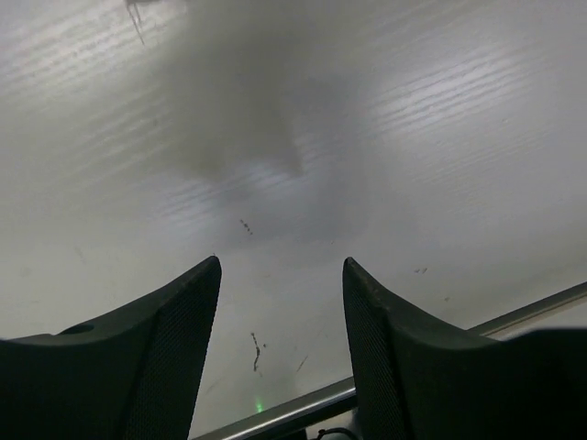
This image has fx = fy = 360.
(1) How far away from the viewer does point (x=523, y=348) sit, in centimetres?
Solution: ~3.7 centimetres
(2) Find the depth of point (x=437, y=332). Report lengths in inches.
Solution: ~3.0 inches
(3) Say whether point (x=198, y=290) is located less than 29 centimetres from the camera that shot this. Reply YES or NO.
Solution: YES
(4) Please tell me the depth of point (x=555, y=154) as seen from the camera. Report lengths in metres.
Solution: ~0.205 metres
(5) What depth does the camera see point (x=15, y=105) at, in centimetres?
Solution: ~14.1 centimetres
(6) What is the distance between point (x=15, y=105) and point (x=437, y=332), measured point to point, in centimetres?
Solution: ~17.0 centimetres
